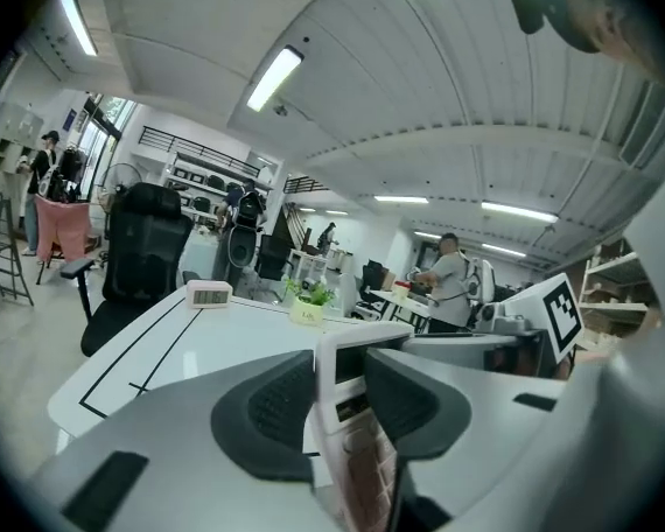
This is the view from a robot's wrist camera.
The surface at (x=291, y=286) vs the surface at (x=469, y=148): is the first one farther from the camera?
no
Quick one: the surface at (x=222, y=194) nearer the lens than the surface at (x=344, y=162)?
yes
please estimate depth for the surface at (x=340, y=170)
~3.82m
